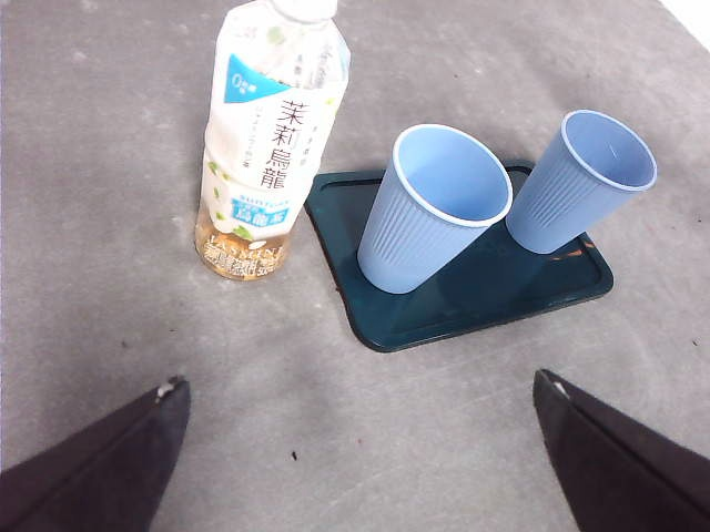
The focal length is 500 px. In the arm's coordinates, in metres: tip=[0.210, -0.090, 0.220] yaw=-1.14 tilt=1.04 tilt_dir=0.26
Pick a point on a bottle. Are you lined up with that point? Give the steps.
Bottle: at (282, 58)
Spot straight below the gripper: below the image
Gap right in the image ≈ -0.034 m
Gap up in the image ≈ 0.160 m
Image right, in the arm's axes = (cos(yaw), sin(yaw)) = (cos(-1.14), sin(-1.14)) = (0.418, -0.909)
Image up, in the arm's axes = (-sin(yaw), cos(yaw)) = (0.909, 0.418)
Move = gap right · image right + gap up · image up = -0.034 · (0.418, -0.909) + 0.160 · (0.909, 0.418) = (0.131, 0.098) m
New position = tip + move = (0.210, -0.090) + (0.131, 0.098) = (0.341, 0.008) m
Length of the move = √(0.131² + 0.098²) = 0.164 m
Lined up (within 0.02 m)? 0.164 ≥ 0.02, so no
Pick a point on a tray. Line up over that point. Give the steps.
Tray: at (496, 283)
Spot straight below the gripper: below the image
Gap right in the image ≈ 0.175 m
Gap up in the image ≈ 0.206 m
Image right, in the arm's axes = (cos(yaw), sin(yaw)) = (cos(-1.14), sin(-1.14)) = (0.418, -0.909)
Image up, in the arm's axes = (-sin(yaw), cos(yaw)) = (0.909, 0.418)
Move = gap right · image right + gap up · image up = 0.175 · (0.418, -0.909) + 0.206 · (0.909, 0.418) = (0.260, -0.073) m
New position = tip + move = (0.210, -0.090) + (0.260, -0.073) = (0.470, -0.163) m
Length of the move = √(0.260² + (-0.073)²) = 0.270 m
Already lined up (within 0.02 m)? 0.270 ≥ 0.02, so no
